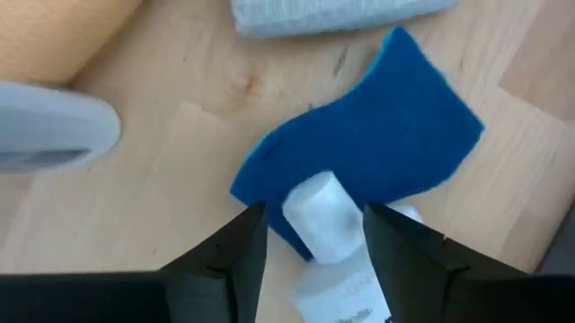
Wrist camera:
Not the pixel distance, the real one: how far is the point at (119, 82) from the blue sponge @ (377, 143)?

12.1cm

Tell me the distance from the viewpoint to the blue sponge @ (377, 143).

13.0cm

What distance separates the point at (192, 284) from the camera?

4.3cm

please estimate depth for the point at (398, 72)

12.9cm

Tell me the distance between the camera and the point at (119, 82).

13.3cm

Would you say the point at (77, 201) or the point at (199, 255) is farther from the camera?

the point at (77, 201)

